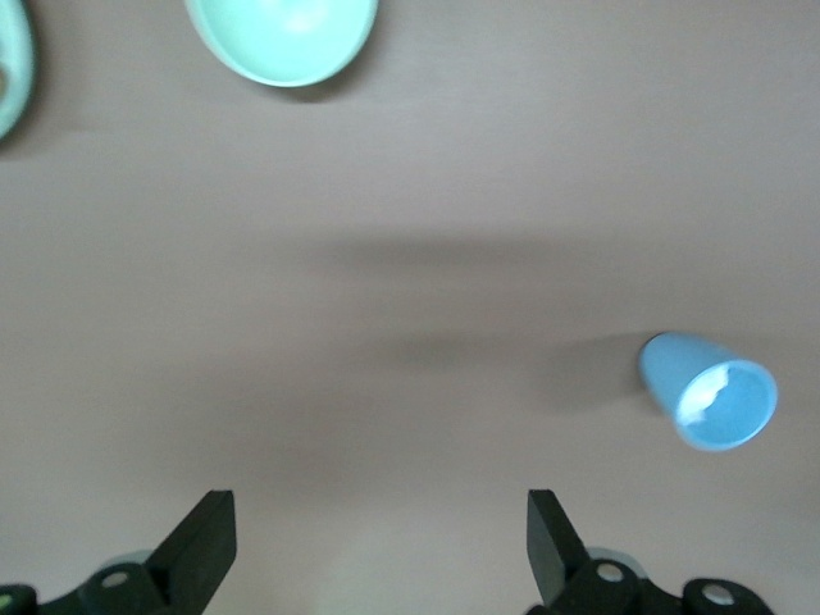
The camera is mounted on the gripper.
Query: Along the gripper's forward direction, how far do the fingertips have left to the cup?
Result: About 29.2 cm.
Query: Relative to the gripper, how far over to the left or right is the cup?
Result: 29.0 cm to the right.
